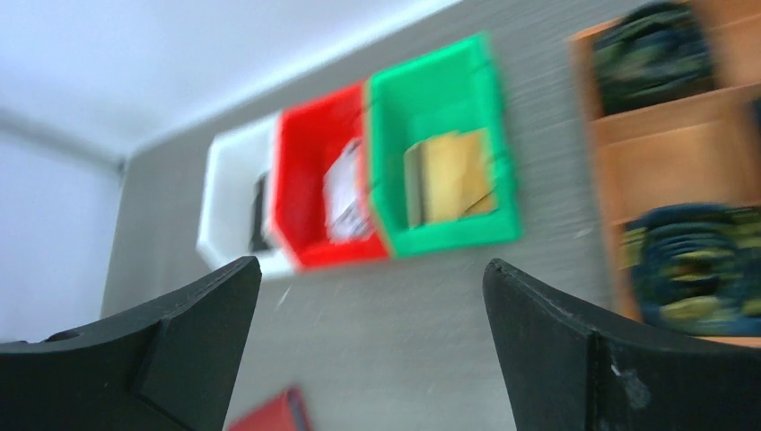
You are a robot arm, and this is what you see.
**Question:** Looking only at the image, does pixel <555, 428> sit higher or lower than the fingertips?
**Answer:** Pixel <555, 428> is lower in the image.

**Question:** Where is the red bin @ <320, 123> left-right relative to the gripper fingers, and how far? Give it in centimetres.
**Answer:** It's 6.1 cm left.

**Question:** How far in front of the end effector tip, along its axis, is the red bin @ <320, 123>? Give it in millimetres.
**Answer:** Looks like 301 mm.

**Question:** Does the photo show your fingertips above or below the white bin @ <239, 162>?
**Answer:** In the photo, the fingertips are below the white bin @ <239, 162>.

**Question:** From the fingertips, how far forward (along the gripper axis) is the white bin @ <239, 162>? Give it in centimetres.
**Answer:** Close to 31.7 cm.

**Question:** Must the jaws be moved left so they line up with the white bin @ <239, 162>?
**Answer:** Yes.

